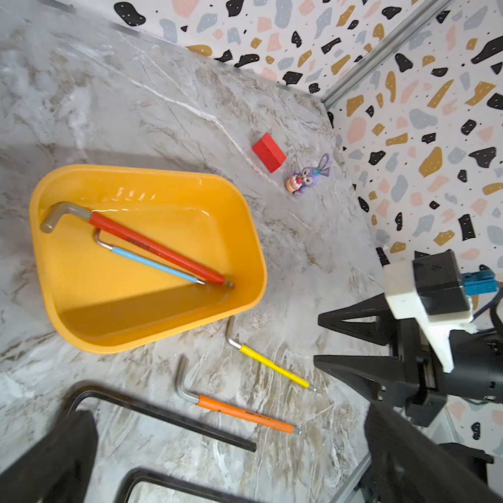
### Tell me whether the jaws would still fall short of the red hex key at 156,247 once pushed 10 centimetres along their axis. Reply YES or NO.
YES

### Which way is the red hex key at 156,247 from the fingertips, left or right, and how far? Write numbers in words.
left nine centimetres

